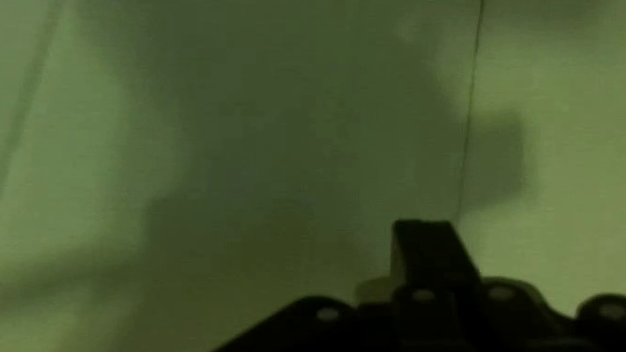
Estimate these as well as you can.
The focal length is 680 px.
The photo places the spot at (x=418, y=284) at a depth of 132 millimetres.
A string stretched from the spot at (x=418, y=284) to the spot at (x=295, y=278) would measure 67 millimetres.
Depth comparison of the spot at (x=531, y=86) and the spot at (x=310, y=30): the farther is the spot at (x=531, y=86).
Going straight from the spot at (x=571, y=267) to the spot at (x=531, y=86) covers 64 millimetres.
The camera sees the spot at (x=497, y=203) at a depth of 224 millimetres.
